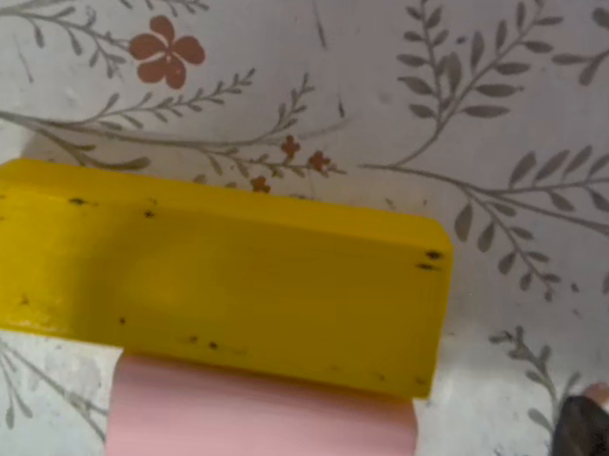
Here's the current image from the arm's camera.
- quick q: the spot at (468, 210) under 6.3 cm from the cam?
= No
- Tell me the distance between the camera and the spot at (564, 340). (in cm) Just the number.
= 13.0
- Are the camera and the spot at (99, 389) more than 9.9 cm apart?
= Yes
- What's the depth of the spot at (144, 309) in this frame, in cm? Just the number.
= 11.5
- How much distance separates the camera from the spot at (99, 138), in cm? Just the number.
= 12.0
